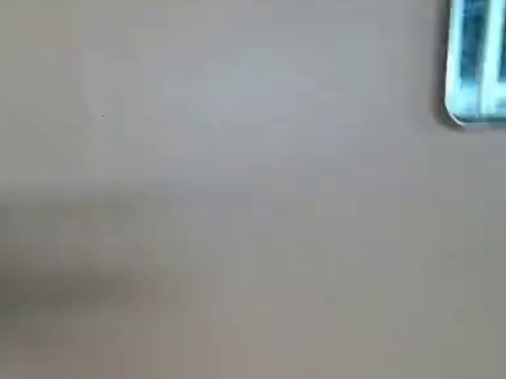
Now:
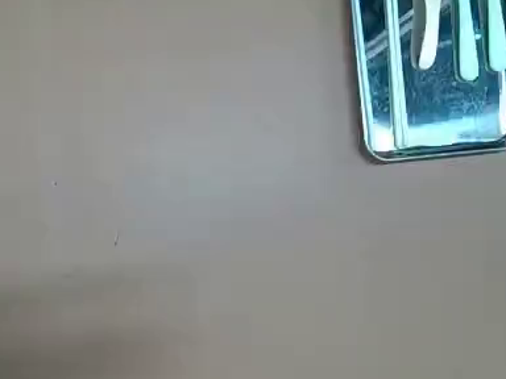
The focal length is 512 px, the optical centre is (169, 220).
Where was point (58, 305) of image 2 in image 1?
[93, 244]
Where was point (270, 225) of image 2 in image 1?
[327, 183]
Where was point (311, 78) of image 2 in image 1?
[396, 23]
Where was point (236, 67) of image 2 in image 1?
[313, 3]
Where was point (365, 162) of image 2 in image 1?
[441, 125]
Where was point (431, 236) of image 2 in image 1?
[499, 212]
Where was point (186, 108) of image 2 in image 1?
[252, 44]
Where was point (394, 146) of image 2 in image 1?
[477, 110]
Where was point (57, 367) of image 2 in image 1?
[87, 307]
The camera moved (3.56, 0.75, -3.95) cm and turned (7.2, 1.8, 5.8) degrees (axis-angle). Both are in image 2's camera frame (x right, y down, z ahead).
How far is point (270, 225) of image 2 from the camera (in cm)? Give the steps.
Same point in image 1: (327, 183)
Lens distortion: small
Without the rotation = (327, 183) rotated by (-7.2, -1.8, -5.8) degrees = (308, 233)
Shift in x = 308 − 270 = 38 px
Pixels from centre = 308 − 169 = 139 px
Depth = (focal length × move right − pixels from centre × move ahead) ÷ shift = (512 × 3.56 − 139 × (-3.95)) ÷ 38 = (1822.72 − (-549.05)) ÷ 38 = 2371.77 ÷ 38 = 62.4 cm
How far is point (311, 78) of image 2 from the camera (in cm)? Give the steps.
Same point in image 1: (396, 23)
Lens distortion: small
Without the rotation = (396, 23) rotated by (-7.2, -1.8, -5.8) degrees = (352, 76)
Shift in x = 352 − 311 = 41 px
Pixels from centre = 352 − 169 = 183 px
Depth = (focal length × move right − pixels from centre × move ahead) ÷ shift = (512 × 3.56 − 183 × (-3.95)) ÷ 41 = (1822.72 − (-722.85)) ÷ 41 = 2545.57 ÷ 41 = 62.1 cm
